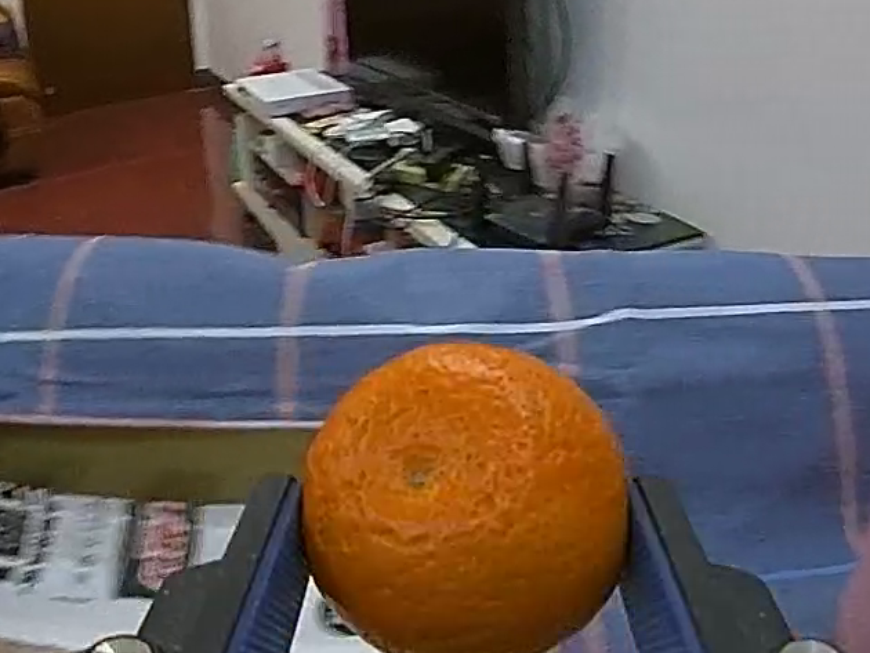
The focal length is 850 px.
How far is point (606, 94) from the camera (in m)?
1.517
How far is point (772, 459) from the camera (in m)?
0.254
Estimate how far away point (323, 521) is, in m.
0.106
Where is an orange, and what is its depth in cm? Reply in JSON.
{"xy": [466, 503], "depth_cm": 10.0}
